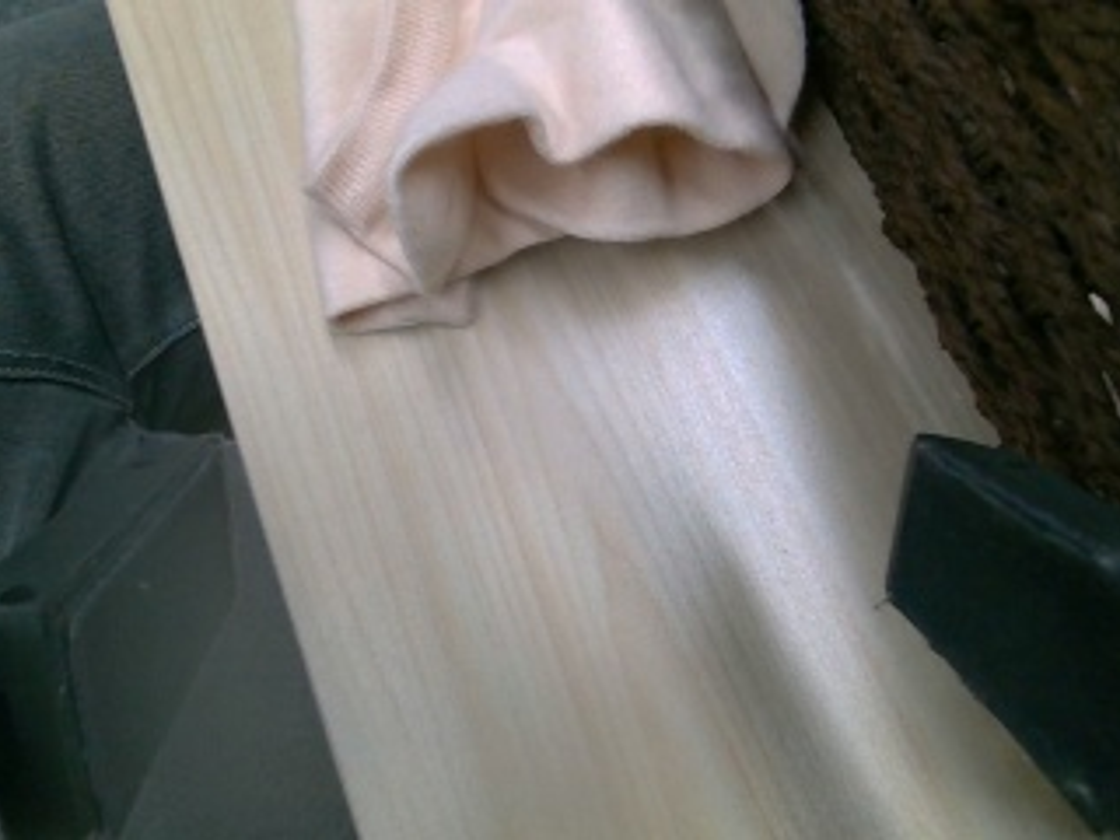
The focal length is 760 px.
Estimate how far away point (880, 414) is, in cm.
15.5
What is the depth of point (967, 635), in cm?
7.9
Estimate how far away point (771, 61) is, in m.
0.164
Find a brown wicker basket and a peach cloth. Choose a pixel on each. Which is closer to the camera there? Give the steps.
Brown wicker basket: at (1037, 113), depth ≈ 10.7 cm
Peach cloth: at (523, 124), depth ≈ 15.1 cm
Comparison: 10.7 < 15.1
Answer: brown wicker basket
